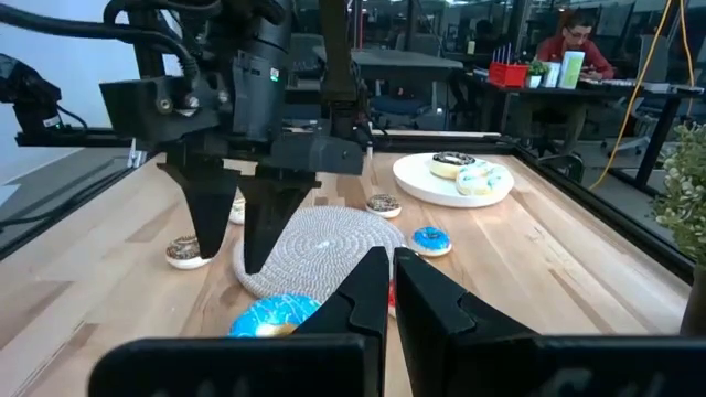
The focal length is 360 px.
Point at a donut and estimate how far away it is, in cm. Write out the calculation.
Pixel: (430, 243)
Edges: (413, 236), (450, 248)
Apparent span = √((450 - 413)² + (248 - 236)²) = 39 px
True span ≈ 4.3 cm
Depth = focal length × true span / apparent span = 360 × 4.3 / 39 = 39.7 cm
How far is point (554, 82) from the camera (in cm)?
220.2
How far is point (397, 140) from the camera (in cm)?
78.4
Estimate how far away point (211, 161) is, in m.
0.266
